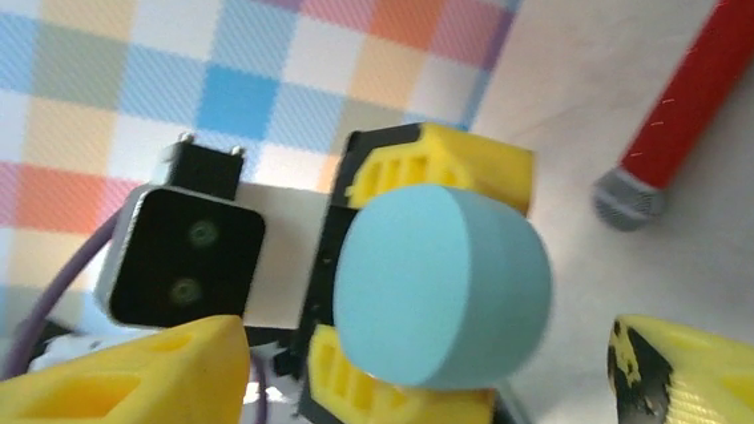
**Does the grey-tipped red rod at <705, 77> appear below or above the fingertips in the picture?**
Above.

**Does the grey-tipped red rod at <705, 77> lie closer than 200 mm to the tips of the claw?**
No.

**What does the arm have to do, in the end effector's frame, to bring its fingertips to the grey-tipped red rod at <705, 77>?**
196 mm to the right, then 45 mm down, then 278 mm forward.

